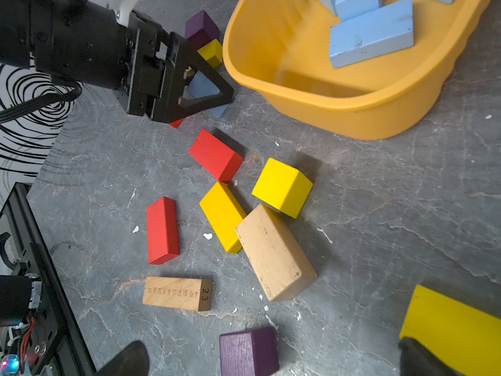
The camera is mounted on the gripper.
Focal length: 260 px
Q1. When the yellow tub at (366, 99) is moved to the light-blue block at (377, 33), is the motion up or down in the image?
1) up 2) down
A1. 1) up

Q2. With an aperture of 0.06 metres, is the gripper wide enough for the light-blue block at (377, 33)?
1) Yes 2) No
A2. 1) Yes

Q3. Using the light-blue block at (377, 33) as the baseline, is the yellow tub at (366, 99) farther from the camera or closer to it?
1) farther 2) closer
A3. 2) closer

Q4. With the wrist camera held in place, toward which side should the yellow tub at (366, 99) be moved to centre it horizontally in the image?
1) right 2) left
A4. 2) left

